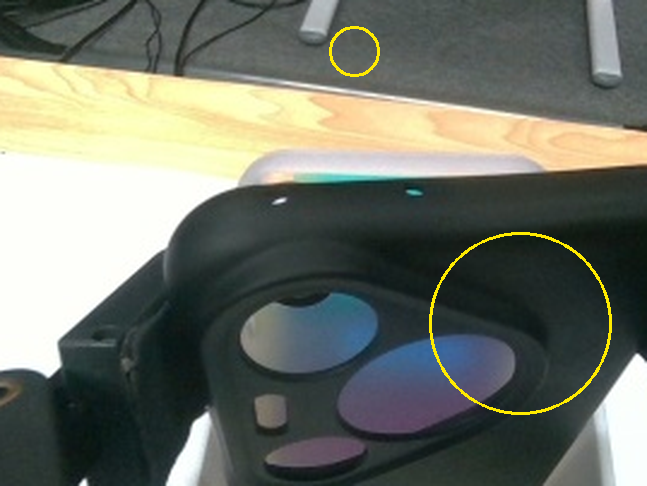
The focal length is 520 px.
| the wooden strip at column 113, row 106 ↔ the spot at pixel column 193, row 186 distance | 10.5 centimetres |
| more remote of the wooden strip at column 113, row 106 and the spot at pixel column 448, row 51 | The spot at pixel column 448, row 51 |
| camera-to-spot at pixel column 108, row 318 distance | 7.3 centimetres |
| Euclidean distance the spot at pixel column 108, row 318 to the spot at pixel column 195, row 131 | 28.0 centimetres |
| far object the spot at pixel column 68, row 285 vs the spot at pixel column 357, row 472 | The spot at pixel column 68, row 285 |
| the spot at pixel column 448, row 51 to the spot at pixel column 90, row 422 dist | 141.6 centimetres |
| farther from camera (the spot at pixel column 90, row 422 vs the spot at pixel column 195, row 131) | The spot at pixel column 195, row 131 |
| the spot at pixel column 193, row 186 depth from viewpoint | 29.1 centimetres |
